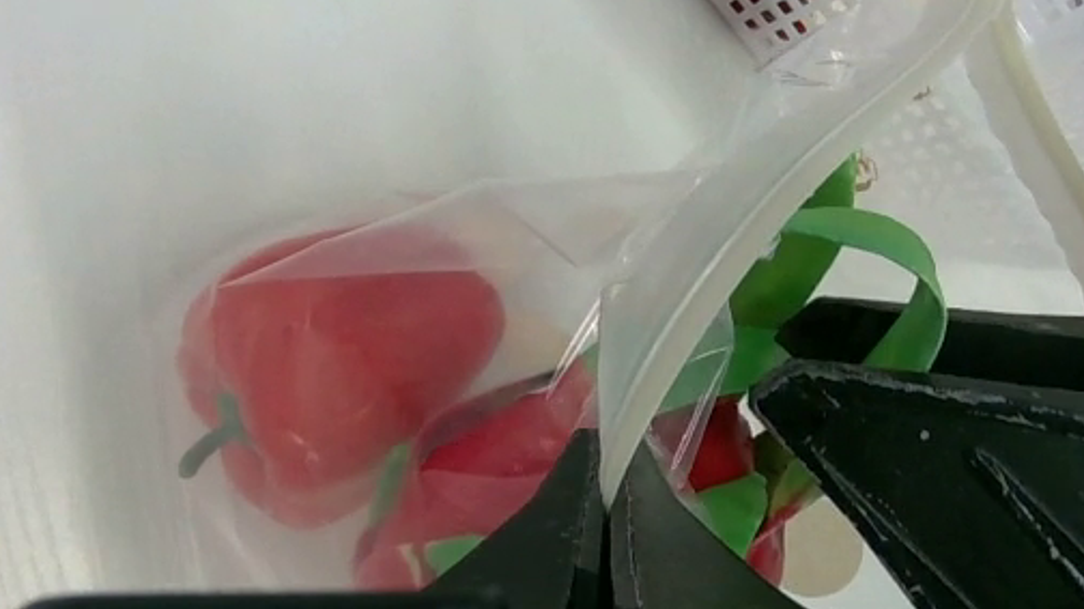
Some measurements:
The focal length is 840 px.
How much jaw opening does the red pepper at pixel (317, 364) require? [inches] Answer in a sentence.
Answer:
In reality, the red pepper at pixel (317, 364) is 4.1 inches wide.
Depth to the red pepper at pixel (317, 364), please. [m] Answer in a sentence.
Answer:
The red pepper at pixel (317, 364) appears at a camera distance of 0.262 metres.
